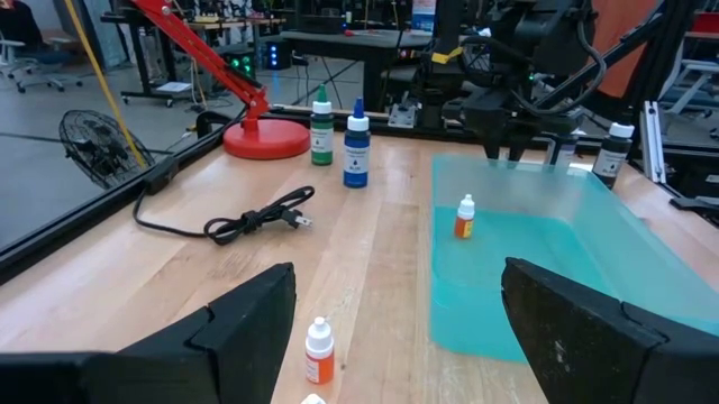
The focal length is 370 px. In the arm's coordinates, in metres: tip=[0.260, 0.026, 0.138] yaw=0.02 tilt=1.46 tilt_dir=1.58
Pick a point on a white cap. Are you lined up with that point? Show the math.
White cap: pixel (320, 340)
Where the gripper would land if lowered vertically: below the picture
Offset right in the picture: about -0.031 m
Offset up in the picture: about 0.086 m
Picture right, in the arm's axes = (cos(yaw), sin(yaw)) = (cos(0.02), sin(0.02)) = (1.000, 0.020)
Picture up, in the arm's axes = (-sin(yaw), cos(yaw)) = (-0.020, 1.000)
Move = offset right * picture right + offset up * picture up = -0.031 * (1.000, 0.020) + 0.086 * (-0.020, 1.000) = (-0.033, 0.085) m
Target = tip + move = (0.260, 0.026) + (-0.033, 0.085) = (0.227, 0.111) m
Length of the move = sqrt((-0.033)^2 + 0.085^2) = 0.091 m
Lined up (within 0.02 m)? 0.091 >= 0.02, so no
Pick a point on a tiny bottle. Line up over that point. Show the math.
Tiny bottle: pixel (465, 213)
Where the gripper would land if lowered vertically: below the picture
Offset right in the picture: about 0.112 m
Offset up in the picture: about 0.272 m
Picture right, in the arm's axes = (cos(yaw), sin(yaw)) = (cos(0.02), sin(0.02)) = (1.000, 0.020)
Picture up, in the arm's axes = (-sin(yaw), cos(yaw)) = (-0.020, 1.000)
Move = offset right * picture right + offset up * picture up = 0.112 * (1.000, 0.020) + 0.272 * (-0.020, 1.000) = (0.107, 0.274) m
Target = tip + move = (0.260, 0.026) + (0.107, 0.274) = (0.367, 0.300) m
Length of the move = sqrt(0.107^2 + 0.274^2) = 0.294 m
Lined up before moving (within 0.02 m)? 0.294 >= 0.02, so no
